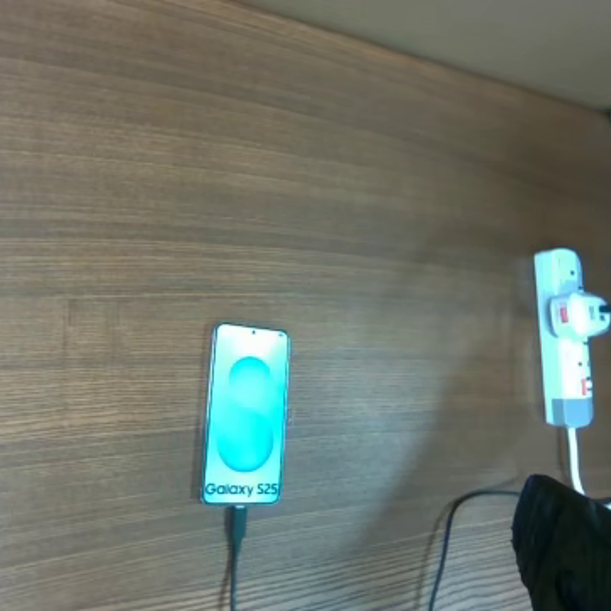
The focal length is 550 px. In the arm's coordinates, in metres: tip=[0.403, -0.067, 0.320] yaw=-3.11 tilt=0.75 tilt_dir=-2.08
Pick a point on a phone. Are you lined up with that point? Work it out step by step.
Phone: at (250, 350)
Spot straight below the gripper: (52, 421)
Gap right in the picture ~ 0.153 m
Gap up in the picture ~ 0.059 m
Picture right, in the arm's axes = (cos(yaw), sin(yaw)) = (cos(-3.11), sin(-3.11)) = (-1.000, -0.032)
Picture up, in the arm's axes = (-sin(yaw), cos(yaw)) = (0.032, -1.000)
Move = gap right * picture right + gap up * picture up = 0.153 * (-1.000, -0.032) + 0.059 * (0.032, -1.000) = (-0.151, -0.064) m
New position = tip + move = (0.403, -0.067) + (-0.151, -0.064) = (0.252, -0.131) m
Length of the move = sqrt((-0.151)**2 + (-0.064)**2) = 0.164 m
Lined up (within 0.02 m)? 0.164 >= 0.02, so no
